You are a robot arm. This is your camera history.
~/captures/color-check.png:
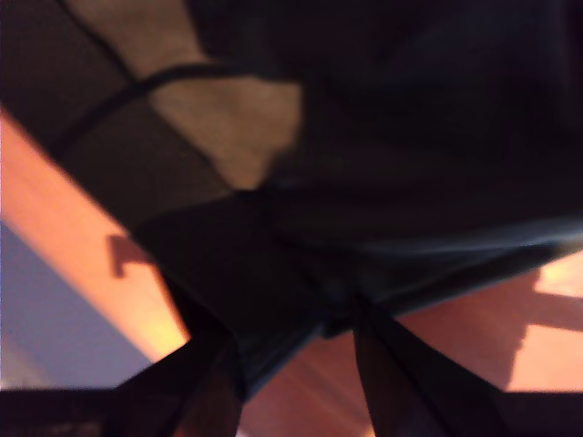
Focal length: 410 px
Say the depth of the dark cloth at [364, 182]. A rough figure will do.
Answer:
12 centimetres
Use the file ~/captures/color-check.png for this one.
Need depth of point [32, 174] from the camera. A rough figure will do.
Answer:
16 centimetres
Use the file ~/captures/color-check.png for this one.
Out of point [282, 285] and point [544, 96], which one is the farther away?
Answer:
point [282, 285]
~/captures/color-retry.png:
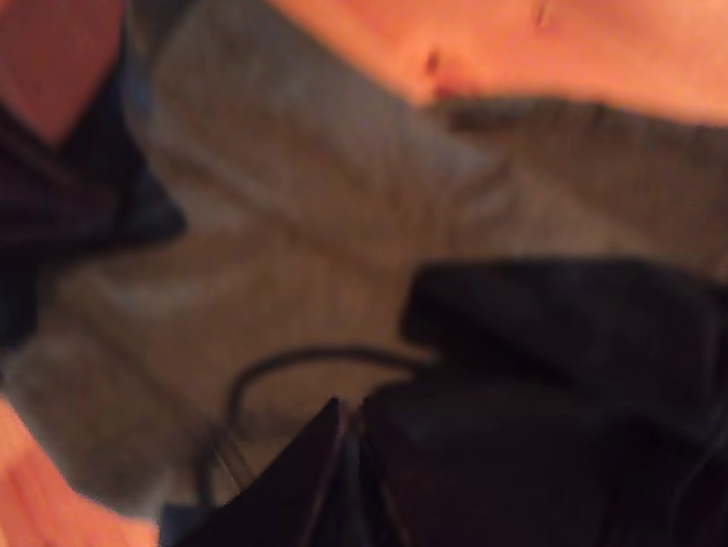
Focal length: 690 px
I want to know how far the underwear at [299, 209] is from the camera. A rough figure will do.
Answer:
25 centimetres
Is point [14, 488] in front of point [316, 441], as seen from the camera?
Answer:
no
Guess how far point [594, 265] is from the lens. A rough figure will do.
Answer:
21 centimetres
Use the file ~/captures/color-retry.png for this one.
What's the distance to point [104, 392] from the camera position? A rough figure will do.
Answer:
26 centimetres
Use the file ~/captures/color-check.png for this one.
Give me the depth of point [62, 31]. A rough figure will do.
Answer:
13 centimetres
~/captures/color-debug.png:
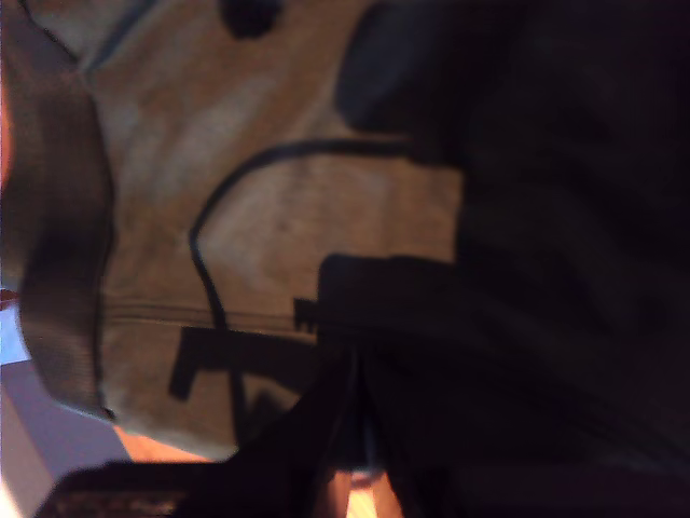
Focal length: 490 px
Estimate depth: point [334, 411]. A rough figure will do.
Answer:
9 centimetres
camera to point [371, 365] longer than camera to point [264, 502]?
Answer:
yes
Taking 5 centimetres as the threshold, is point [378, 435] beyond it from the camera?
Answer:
yes
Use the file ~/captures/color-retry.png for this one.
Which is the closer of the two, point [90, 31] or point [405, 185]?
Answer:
point [405, 185]
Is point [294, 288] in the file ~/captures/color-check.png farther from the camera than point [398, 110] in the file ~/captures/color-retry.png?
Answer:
no
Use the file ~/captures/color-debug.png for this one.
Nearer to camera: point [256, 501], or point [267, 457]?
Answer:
point [256, 501]
